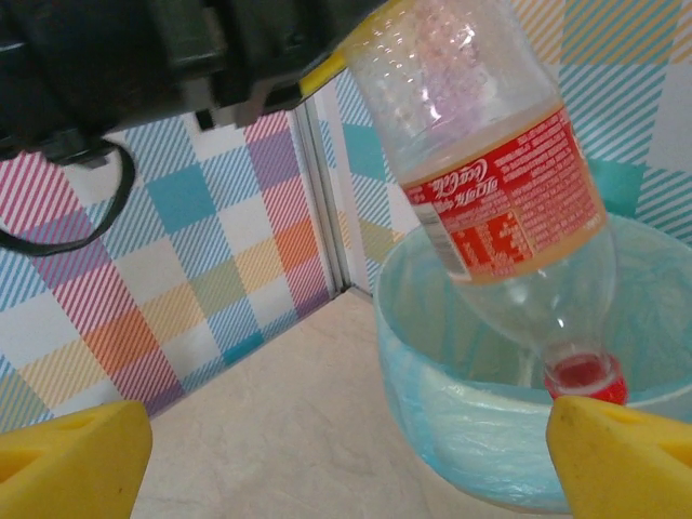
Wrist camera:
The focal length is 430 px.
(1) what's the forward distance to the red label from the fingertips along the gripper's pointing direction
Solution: 0.067 meters
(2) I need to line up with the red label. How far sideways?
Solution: 0.058 meters right
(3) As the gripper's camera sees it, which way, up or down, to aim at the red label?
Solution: up
